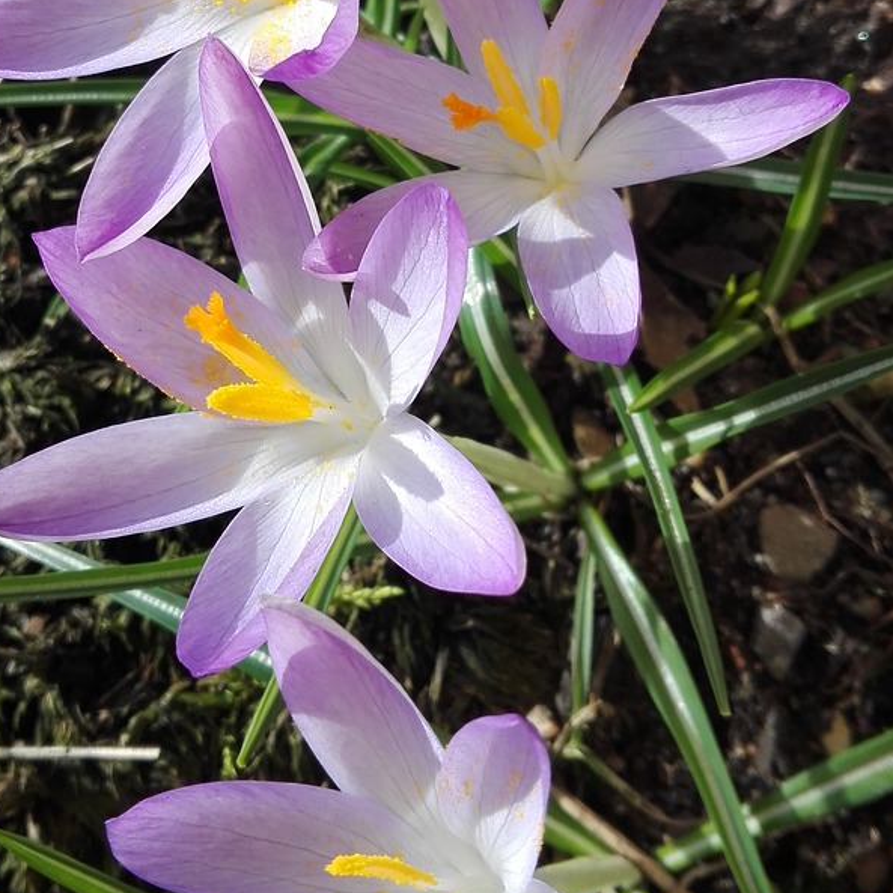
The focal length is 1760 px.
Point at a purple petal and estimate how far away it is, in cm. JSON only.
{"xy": [131, 479], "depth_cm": 15.8}
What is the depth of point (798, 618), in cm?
20.3
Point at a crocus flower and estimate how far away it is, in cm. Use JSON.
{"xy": [268, 395], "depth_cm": 15.6}
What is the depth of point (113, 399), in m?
0.220
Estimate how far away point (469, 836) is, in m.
0.155
